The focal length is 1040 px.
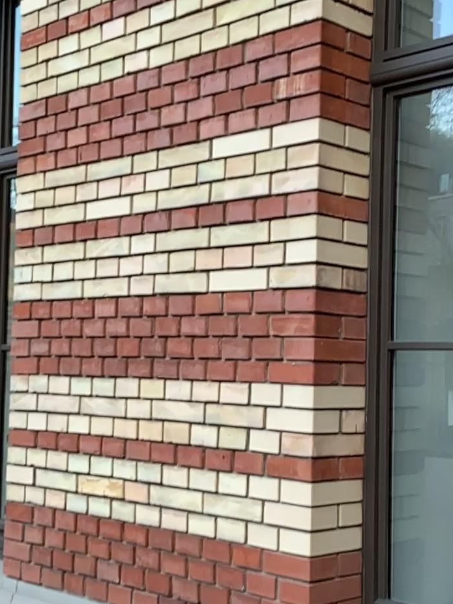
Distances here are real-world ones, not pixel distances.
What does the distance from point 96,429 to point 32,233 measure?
86cm

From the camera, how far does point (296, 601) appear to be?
9.72 ft

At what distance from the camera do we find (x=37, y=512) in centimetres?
388

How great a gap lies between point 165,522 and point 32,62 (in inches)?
74.3

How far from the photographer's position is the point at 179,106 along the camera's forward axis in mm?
3422

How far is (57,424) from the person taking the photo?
3.82 meters

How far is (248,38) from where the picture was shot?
3214 millimetres

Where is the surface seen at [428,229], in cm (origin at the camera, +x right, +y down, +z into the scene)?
(64, -23, 328)

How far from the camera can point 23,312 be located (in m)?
4.05

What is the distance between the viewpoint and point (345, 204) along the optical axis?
2.92 m

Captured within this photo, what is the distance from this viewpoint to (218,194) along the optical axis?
326cm

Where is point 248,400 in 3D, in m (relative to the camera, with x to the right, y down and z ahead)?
(0.06, 0.30, 3.12)

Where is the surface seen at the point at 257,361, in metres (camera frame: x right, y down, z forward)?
(0.09, 0.18, 3.11)

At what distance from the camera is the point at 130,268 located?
3555 mm
